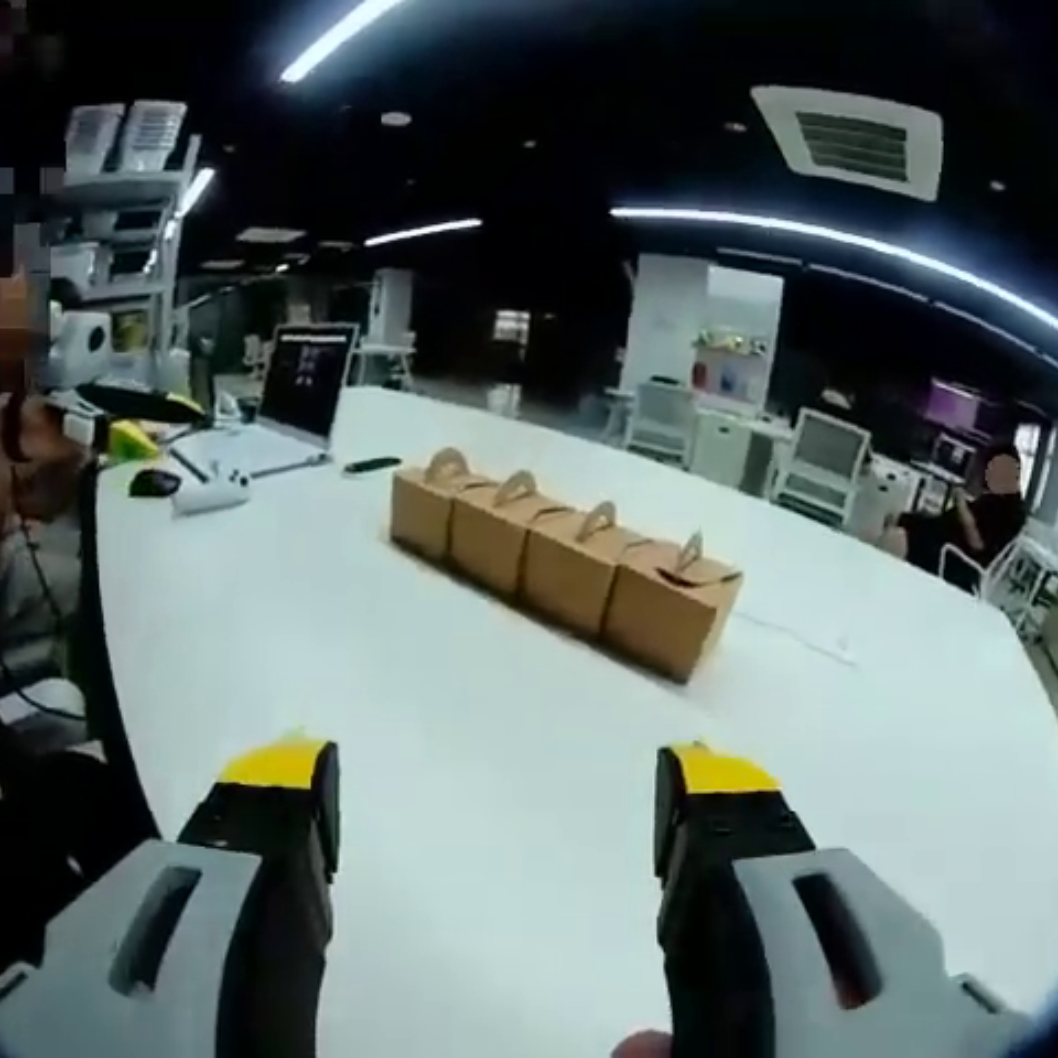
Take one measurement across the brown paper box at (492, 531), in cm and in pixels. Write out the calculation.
Real size ≈ 12.7 cm
Opposite edges: (466, 573), (528, 474)
Apparent size = √((528 − 466)² + (573 − 474)²) = 117 px
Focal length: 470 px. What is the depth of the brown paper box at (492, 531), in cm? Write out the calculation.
Distance = focal length × real size / apparent size = 470 × 12.7 / 117 = 51.0 cm
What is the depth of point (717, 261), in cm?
414.2
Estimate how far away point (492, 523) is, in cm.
46.9
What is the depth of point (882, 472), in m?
2.19
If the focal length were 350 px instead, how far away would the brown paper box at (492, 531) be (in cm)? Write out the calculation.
Distance = focal length × real size / apparent size = 350 × 12.7 / 117 = 38.0 cm
